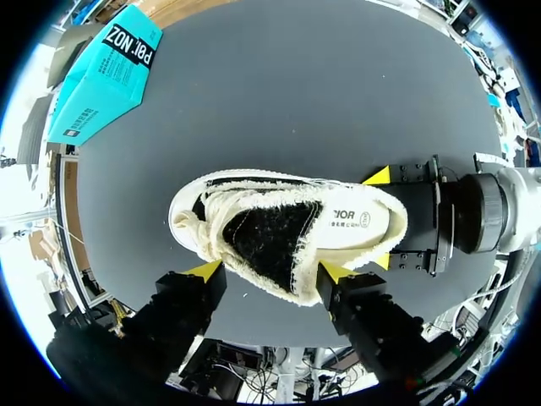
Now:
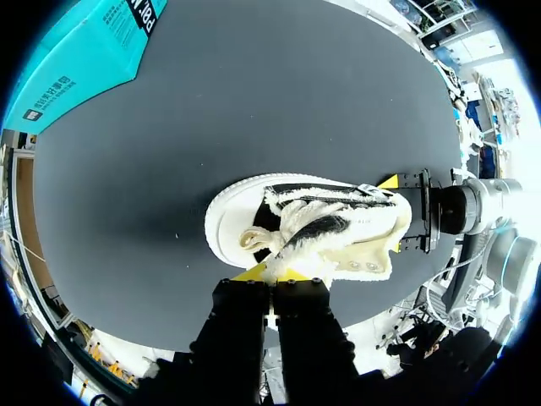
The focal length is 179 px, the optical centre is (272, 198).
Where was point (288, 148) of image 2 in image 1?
[245, 146]
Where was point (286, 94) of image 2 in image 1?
[247, 95]
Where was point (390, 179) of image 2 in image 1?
[380, 172]
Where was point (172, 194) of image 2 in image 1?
[161, 190]
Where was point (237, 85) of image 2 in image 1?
[206, 97]
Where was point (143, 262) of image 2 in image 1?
[144, 241]
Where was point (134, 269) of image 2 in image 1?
[139, 246]
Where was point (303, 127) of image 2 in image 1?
[261, 124]
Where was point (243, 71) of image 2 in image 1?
[212, 84]
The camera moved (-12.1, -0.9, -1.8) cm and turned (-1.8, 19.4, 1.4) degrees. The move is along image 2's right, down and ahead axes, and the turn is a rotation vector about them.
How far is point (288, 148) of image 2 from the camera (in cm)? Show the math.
Same point in image 1: (245, 146)
Lens distortion: small
Without the rotation = (245, 146) rotated by (1.8, -19.4, -1.4) degrees = (175, 135)
Shift in x = 175 − 288 = -113 px
Pixels from centre = 175 − 272 = -97 px
Depth = (focal length × move right − pixels from centre × move ahead) ÷ shift = (179 × (-12.1) − (-97) × (-1.8)) ÷ (-113) = (-2165.9 − 174.6) ÷ (-113) = -2340.5 ÷ (-113) = 20.7 cm
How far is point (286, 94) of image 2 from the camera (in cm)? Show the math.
Same point in image 1: (247, 95)
Lens distortion: too large to triangulate
Estimated depth ≈ 19.8 cm
